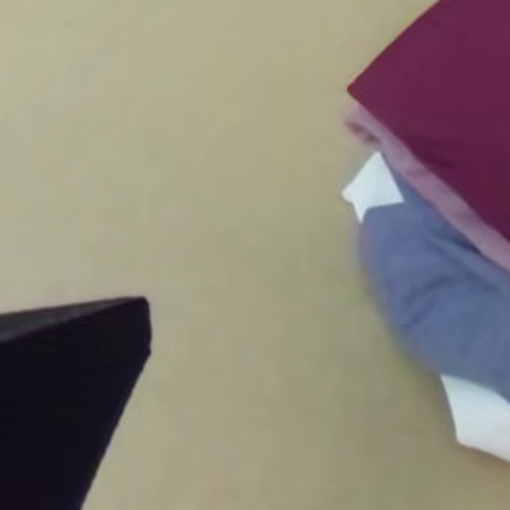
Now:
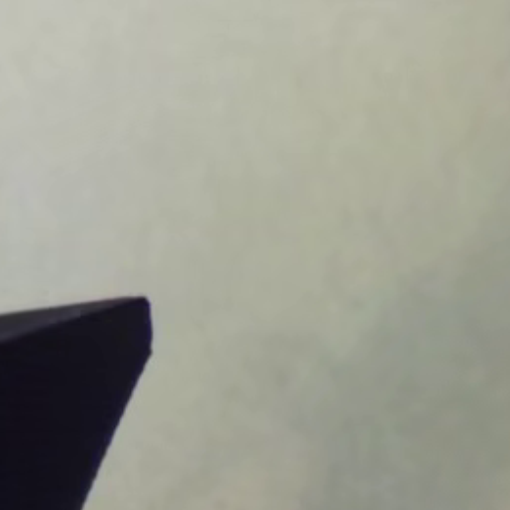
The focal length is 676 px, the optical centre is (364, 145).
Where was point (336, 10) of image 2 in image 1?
[186, 339]
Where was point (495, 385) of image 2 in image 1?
out of view
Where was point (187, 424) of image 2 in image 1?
out of view
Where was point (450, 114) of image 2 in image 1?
[284, 409]
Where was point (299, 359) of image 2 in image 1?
out of view
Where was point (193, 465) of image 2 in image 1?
out of view
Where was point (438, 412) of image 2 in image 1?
out of view
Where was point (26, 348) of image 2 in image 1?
on the gripper
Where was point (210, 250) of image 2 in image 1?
out of view
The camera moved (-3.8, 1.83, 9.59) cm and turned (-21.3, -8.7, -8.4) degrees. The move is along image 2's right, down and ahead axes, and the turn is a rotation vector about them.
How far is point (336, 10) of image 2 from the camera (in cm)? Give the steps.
In image 1: (186, 339)
Lens distortion: too large to triangulate
Depth ≈ 31.8 cm
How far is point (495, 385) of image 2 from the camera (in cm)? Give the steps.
In image 1: out of view, so can't triangulate
Depth ≈ 28.6 cm
